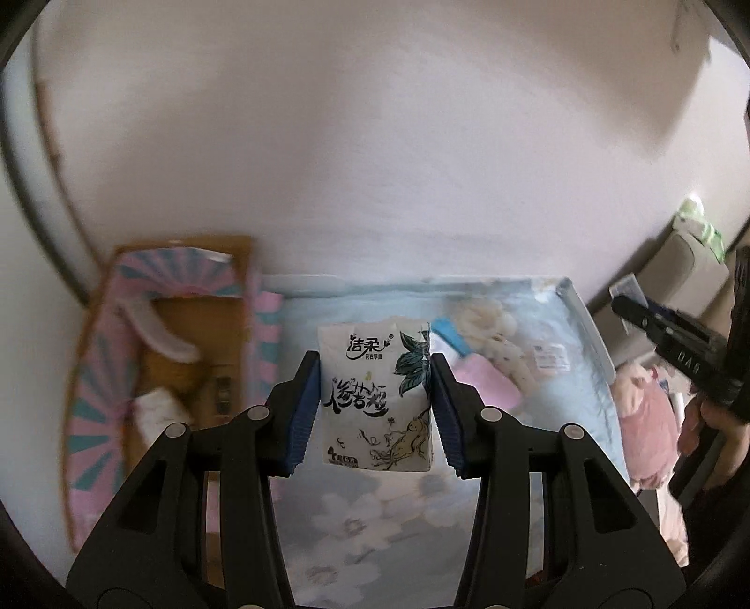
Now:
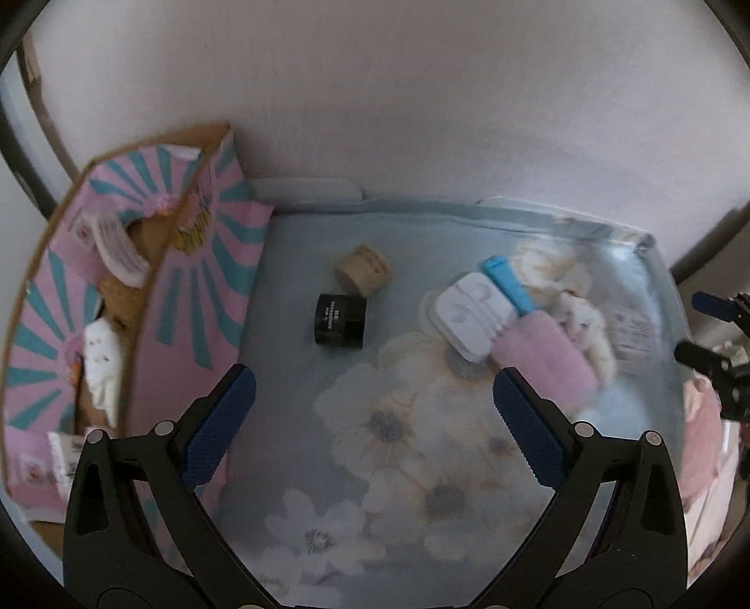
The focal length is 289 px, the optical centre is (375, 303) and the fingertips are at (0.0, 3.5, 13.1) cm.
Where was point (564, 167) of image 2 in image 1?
[489, 249]
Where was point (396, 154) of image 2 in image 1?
[369, 256]
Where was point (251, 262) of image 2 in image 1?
[274, 339]
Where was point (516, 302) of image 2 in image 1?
[458, 349]
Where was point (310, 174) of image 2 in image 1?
[307, 271]
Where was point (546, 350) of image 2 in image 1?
[481, 378]
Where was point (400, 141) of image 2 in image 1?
[372, 248]
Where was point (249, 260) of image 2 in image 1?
[273, 338]
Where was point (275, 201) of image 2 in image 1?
[281, 290]
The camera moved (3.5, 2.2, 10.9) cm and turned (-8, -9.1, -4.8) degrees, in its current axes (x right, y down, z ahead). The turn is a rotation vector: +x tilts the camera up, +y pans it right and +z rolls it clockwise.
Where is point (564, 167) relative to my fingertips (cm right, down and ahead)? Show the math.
Same point in image 1: (489, 249)
Lens distortion: too large to triangulate
Estimated depth: about 20.7 cm
Right of the camera: about 17.9 cm
Down from the camera: about -12.9 cm
Offset = (right, down, depth) - fingertips = (17.9, -12.9, 20.7) - (0.0, 3.5, 13.1) = (17.9, -16.4, 7.6) cm
Between the fingers? no
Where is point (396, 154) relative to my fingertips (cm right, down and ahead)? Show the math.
Same point in image 1: (369, 256)
Lens distortion: too large to triangulate
Estimated depth: about 21.5 cm
Right of the camera: about 1.7 cm
Down from the camera: about -12.2 cm
Offset = (right, down, depth) - fingertips = (1.7, -12.2, 21.5) - (0.0, 3.5, 13.1) = (1.7, -15.7, 8.4) cm
Between the fingers? no
